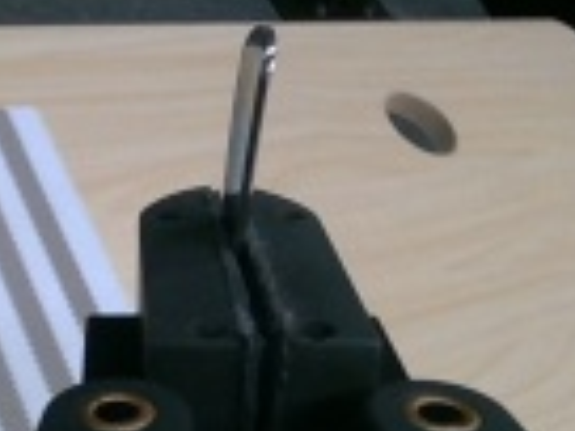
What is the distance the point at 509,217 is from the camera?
54.6 centimetres

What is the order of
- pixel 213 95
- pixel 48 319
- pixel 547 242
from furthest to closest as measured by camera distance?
pixel 547 242, pixel 213 95, pixel 48 319

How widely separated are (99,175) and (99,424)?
345mm

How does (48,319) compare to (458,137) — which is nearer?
(48,319)

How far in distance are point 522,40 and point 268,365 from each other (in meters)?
0.654

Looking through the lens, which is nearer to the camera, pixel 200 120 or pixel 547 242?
pixel 200 120

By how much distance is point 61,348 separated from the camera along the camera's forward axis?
0.340 metres

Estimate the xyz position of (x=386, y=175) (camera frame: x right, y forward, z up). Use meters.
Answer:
(0.051, 0.512, 0.022)

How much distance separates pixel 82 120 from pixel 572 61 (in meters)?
0.427

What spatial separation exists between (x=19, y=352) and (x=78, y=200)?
8.3cm

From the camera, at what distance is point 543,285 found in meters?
0.521

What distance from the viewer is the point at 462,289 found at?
0.486m

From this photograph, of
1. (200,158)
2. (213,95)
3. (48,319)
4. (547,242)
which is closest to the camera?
(48,319)

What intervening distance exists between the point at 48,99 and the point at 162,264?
0.346m

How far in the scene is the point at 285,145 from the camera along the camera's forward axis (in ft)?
1.591

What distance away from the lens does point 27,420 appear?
12.45 inches

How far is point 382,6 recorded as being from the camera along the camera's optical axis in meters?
2.058

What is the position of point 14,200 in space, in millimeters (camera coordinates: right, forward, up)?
(-114, 372, 6)

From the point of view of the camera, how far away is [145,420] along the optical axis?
7.0 cm

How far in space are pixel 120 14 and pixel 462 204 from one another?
1.209 metres

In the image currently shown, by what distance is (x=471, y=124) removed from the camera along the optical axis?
58.9 centimetres

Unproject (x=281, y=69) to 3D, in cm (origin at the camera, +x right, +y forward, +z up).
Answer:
(-0.5, 52.5, 8.3)
